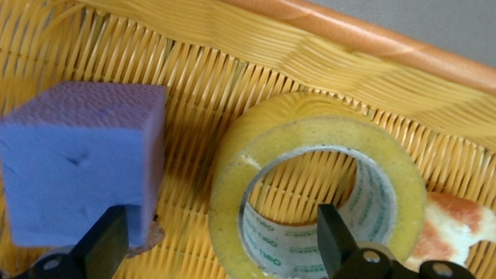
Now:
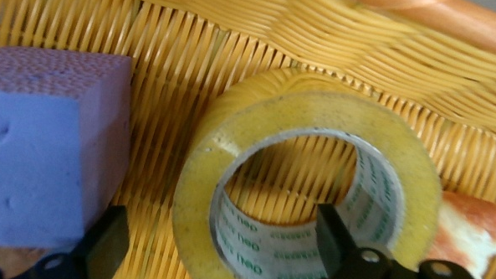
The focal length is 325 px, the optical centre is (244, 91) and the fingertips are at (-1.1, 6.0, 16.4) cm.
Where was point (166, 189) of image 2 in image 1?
[194, 197]
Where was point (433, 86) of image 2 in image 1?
[418, 106]
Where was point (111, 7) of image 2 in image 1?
[149, 45]
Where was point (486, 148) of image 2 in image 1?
[467, 154]
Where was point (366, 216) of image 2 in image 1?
[366, 215]
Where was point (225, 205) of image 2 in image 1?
[246, 209]
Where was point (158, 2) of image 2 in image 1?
[188, 42]
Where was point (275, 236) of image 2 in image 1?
[289, 234]
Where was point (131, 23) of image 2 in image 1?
[165, 58]
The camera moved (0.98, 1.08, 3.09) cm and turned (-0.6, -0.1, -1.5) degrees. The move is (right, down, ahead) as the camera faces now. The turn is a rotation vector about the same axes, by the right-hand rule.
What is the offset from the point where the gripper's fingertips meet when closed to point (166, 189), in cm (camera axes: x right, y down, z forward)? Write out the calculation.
In image 1: (194, 197)
Lens distortion: small
With the camera's turn undone = (194, 197) rotated by (0.6, 0.1, 1.5) degrees = (192, 192)
Disparity in x = 192 − 166 = 26 px
Pixels from centre = 192 − 244 = -52 px
Depth = (focal length × move right − pixels from centre × move ahead) ÷ disparity = (325 × 0.98 − (-52) × 3.09) ÷ 26 = (318.5 − (-160.68)) ÷ 26 = 479.18 ÷ 26 = 18.4 cm
Right of the camera = (x − centre x) × depth ÷ focal length = (166 − 244) × 18.4 ÷ 325 = -4.4 cm
Down from the camera = (y − centre y) × depth ÷ focal length = (189 − 91) × 18.4 ÷ 325 = 5.5 cm
Offset = (right, down, depth) − fingertips = (-4.4, 5.5, 18.4) − (-1.1, 6.0, 16.4) = (-3.3, -0.5, 2.0) cm
Between the fingers? no
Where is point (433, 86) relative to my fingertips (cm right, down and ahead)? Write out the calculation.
In image 1: (418, 106)
Lens distortion: small
With the camera's turn undone = (418, 106) rotated by (0.6, 0.1, 1.5) degrees = (418, 107)
Disparity in y = 107 − 86 = 21 px
Pixels from centre = 107 − 91 = 16 px
Depth = (focal length × move down − pixels from centre × move ahead) ÷ disparity = (325 × 1.08 − 16 × 3.09) ÷ 21 = (351 − 49.44) ÷ 21 = 301.56 ÷ 21 = 14.4 cm
Right of the camera = (x − centre x) × depth ÷ focal length = (433 − 244) × 14.4 ÷ 325 = 8.4 cm
Down from the camera = (y − centre y) × depth ÷ focal length = (86 − 91) × 14.4 ÷ 325 = -0.2 cm
Offset = (right, down, depth) − fingertips = (8.4, -0.2, 14.4) − (-1.1, 6.0, 16.4) = (9.5, -6.2, -2.0) cm
Between the fingers? no
